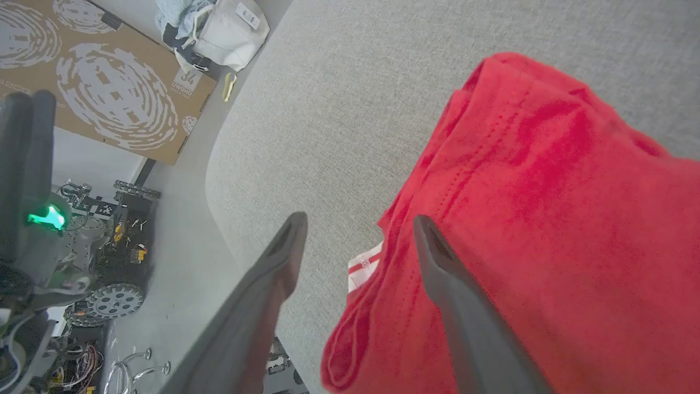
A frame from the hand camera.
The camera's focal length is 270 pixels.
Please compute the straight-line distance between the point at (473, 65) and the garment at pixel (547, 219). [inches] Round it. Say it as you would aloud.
four inches

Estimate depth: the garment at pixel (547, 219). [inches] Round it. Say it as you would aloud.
four inches

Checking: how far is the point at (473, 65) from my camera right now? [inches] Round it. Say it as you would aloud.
six inches

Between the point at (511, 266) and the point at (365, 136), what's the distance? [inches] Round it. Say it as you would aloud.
five inches

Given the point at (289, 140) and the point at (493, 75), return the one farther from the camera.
the point at (289, 140)

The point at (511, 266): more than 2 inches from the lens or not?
yes

